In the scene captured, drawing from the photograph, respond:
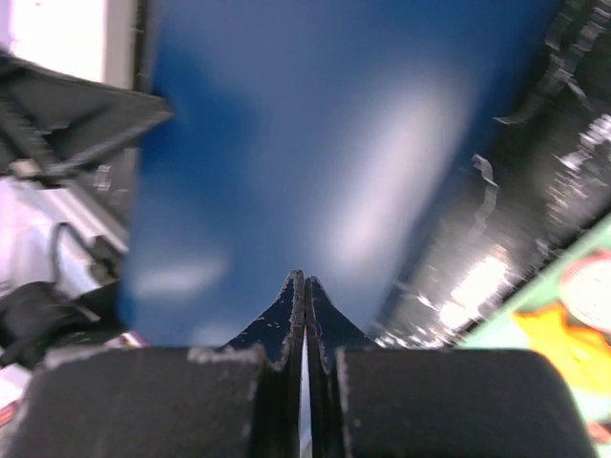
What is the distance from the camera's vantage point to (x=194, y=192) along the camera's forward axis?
0.915ft

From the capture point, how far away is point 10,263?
0.641 metres

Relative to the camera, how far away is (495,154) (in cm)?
23.7

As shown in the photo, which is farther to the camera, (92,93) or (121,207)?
(121,207)

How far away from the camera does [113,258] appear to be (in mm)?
473

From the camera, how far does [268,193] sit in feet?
0.808

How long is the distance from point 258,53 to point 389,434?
8.73 inches

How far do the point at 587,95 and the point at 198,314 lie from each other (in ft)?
1.040

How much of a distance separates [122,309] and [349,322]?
14.51 inches

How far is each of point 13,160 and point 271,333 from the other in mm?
219

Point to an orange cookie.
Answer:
[564, 346]

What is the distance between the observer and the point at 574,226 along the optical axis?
225 millimetres

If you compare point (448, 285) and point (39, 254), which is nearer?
point (448, 285)

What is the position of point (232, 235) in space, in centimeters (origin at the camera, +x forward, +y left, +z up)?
(27.5, 5.6, -0.2)

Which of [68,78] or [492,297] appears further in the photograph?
[492,297]

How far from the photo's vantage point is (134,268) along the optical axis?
1.163 ft

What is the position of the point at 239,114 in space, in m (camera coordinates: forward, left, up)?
(0.235, 0.044, 0.075)

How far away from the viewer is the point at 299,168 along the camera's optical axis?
9.00 inches
